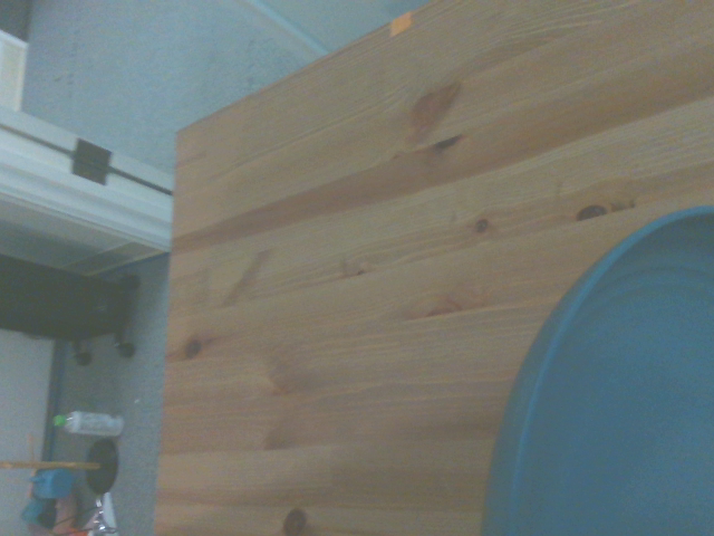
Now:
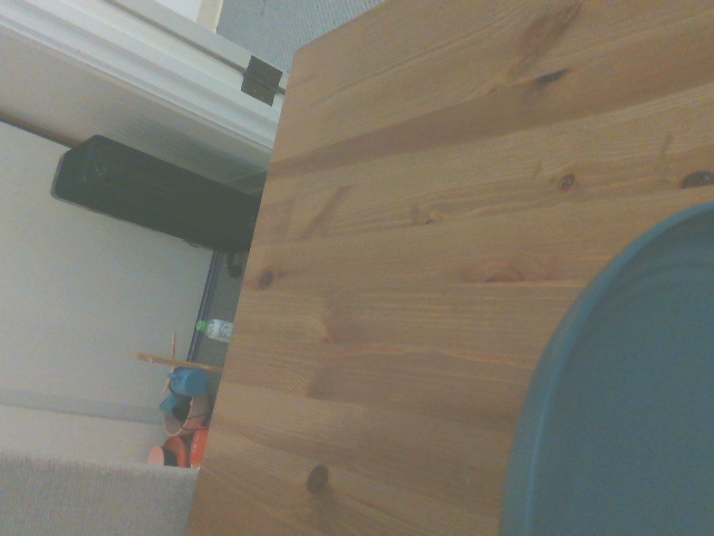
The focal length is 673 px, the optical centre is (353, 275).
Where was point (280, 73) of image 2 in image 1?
[109, 152]
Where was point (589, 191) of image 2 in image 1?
[501, 230]
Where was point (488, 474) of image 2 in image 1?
[464, 476]
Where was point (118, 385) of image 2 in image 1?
out of view
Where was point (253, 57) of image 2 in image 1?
[79, 139]
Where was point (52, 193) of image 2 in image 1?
out of view
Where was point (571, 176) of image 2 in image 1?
[484, 221]
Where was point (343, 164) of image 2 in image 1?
[258, 232]
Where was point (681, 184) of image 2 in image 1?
[577, 217]
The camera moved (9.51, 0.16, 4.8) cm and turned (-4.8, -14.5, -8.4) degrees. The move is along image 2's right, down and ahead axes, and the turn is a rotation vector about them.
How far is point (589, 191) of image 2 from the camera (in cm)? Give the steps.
Same point in image 1: (501, 230)
Lens distortion: small
With the camera's turn undone = (501, 230) rotated by (4.8, 14.5, 8.4) degrees = (706, 204)
Shift in x = 706 - 589 = 117 px
Pixels from centre = 706 - 353 = 353 px
Depth = (focal length × move right - pixels from centre × move ahead) / shift = (673 × 9.51 - 353 × 4.8) / 117 = (6400.23 - 1694.4) / 117 = 4705.83 / 117 = 40.2 cm
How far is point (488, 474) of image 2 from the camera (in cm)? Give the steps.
Same point in image 1: (464, 476)
Lens distortion: small
With the camera's turn undone = (464, 476) rotated by (4.8, 14.5, 8.4) degrees = (616, 455)
Shift in x = 616 - 488 = 128 px
Pixels from centre = 616 - 353 = 263 px
Depth = (focal length × move right - pixels from centre × move ahead) / shift = (673 × 9.51 - 263 × 4.8) / 128 = (6400.23 - 1262.4) / 128 = 5137.83 / 128 = 40.1 cm
